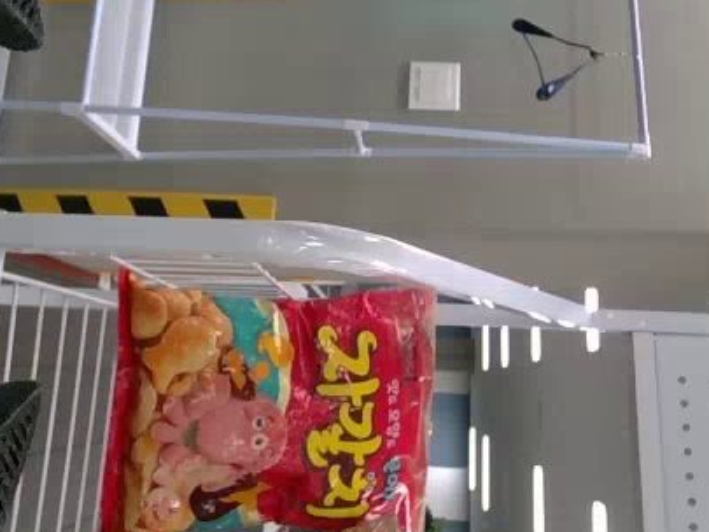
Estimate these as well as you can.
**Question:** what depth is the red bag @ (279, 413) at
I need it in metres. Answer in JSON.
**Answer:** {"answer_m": 0.43}

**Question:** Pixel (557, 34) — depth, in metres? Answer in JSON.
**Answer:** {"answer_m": 1.65}

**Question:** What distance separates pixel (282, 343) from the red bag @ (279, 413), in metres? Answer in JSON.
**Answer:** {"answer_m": 0.04}

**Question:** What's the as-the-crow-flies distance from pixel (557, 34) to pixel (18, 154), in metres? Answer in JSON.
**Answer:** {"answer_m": 1.39}

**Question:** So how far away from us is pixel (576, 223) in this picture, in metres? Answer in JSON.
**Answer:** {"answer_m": 1.57}

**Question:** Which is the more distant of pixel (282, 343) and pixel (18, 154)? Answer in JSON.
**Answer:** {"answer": "pixel (18, 154)"}

